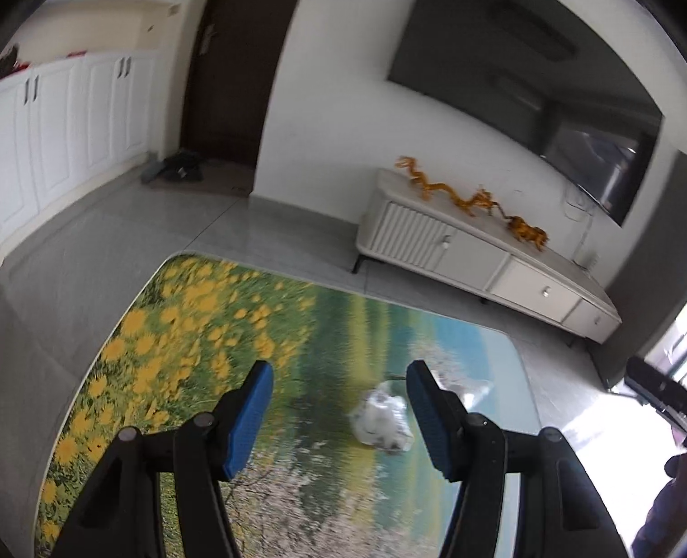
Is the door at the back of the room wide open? No, it's closed.
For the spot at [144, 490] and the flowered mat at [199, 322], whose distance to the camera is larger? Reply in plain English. It's the flowered mat at [199, 322].
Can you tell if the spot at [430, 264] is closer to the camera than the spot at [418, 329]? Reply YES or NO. NO
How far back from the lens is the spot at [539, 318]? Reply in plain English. I'd estimate 122.8 cm.
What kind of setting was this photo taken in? A living room in a home
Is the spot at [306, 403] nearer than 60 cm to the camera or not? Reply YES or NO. YES
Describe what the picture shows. A robot gripper with two black and blue fingers reaches over a table with a colorful floral, tree-patterned cover and a crumpled shiny object on it, with a TV, a low cabinet holding golden dragon-like figures, white cupboards and a dark door in the background.
